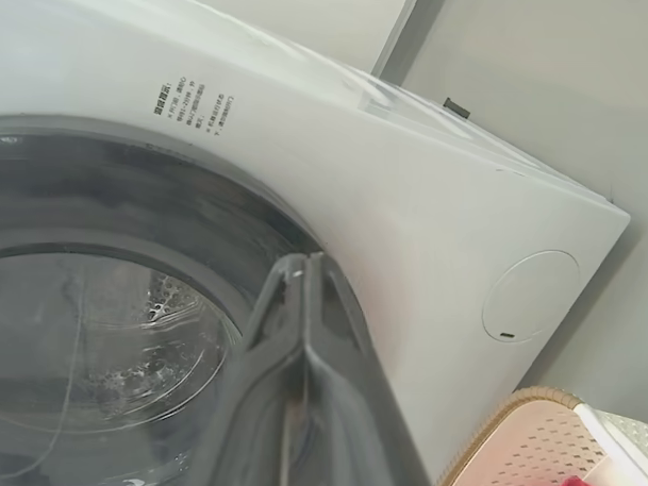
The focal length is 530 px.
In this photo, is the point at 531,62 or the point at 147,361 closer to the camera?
the point at 147,361

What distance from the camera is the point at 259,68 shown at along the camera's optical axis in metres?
0.371

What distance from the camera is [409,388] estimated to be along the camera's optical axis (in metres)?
0.539

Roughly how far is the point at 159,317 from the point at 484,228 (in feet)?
1.016

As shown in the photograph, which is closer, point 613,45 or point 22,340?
point 22,340

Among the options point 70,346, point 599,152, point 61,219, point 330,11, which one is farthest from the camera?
point 330,11

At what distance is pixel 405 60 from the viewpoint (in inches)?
42.48

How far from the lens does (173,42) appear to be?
348mm

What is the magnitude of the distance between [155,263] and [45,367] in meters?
0.186

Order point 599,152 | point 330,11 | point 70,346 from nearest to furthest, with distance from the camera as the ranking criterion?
point 70,346 < point 599,152 < point 330,11

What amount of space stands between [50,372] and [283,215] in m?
0.283

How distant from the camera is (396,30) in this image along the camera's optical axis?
1.006 meters

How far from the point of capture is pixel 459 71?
940 millimetres

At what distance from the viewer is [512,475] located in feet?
1.605

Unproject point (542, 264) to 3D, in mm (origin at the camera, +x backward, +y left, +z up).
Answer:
(-514, -213, -21)

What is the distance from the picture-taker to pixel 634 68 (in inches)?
23.65

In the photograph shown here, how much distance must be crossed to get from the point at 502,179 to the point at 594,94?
0.285m

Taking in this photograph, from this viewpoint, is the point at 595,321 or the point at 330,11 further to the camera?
the point at 330,11

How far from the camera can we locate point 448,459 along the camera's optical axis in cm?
60.9

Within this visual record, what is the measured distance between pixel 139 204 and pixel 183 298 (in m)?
0.126

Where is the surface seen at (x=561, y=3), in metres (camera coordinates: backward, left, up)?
(-0.746, -0.335, 0.339)

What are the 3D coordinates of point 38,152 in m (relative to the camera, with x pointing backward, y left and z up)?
(-0.336, 0.182, 0.058)

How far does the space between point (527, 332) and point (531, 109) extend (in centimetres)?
35.4
